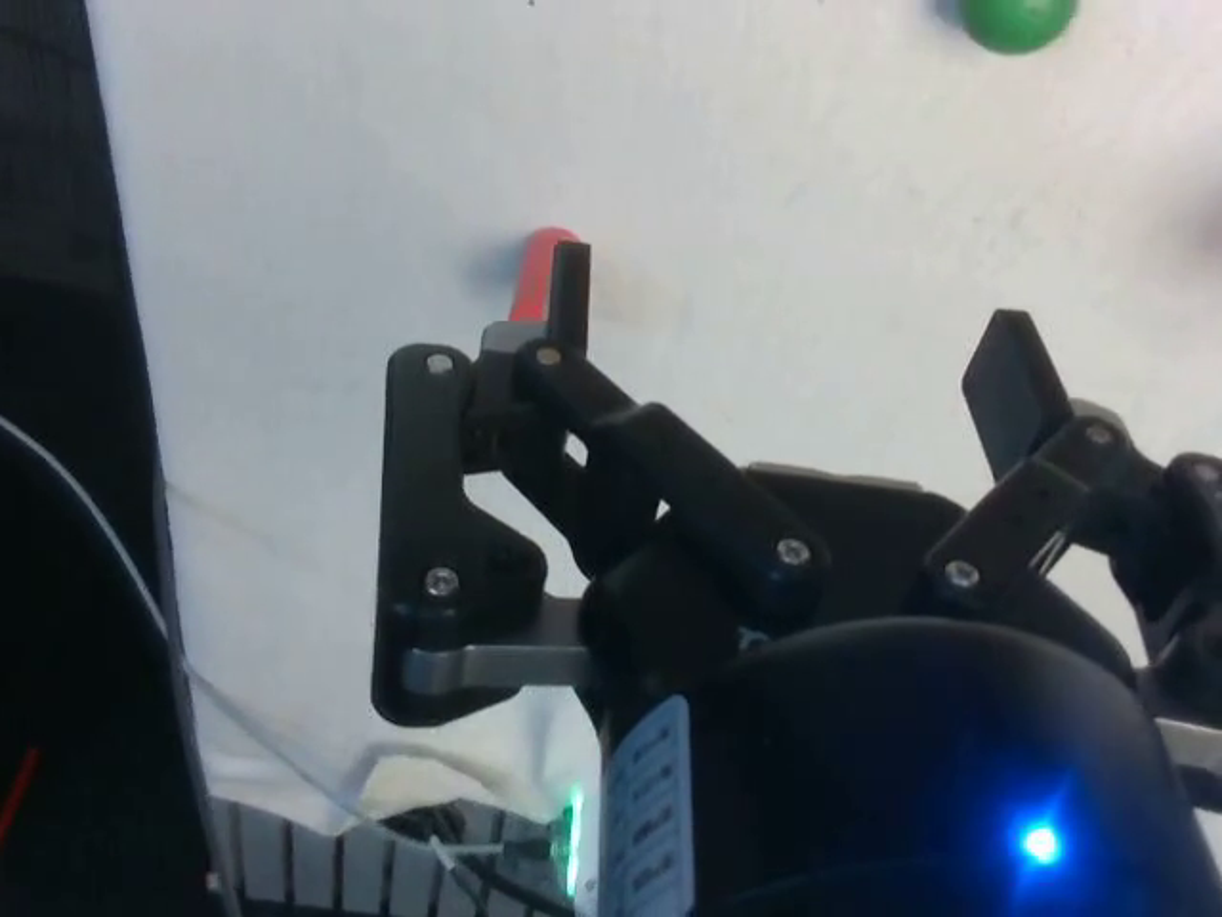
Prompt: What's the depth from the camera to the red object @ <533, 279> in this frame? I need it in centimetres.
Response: About 49.8 cm.

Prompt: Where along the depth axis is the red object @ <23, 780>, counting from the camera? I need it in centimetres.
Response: About 106.0 cm.

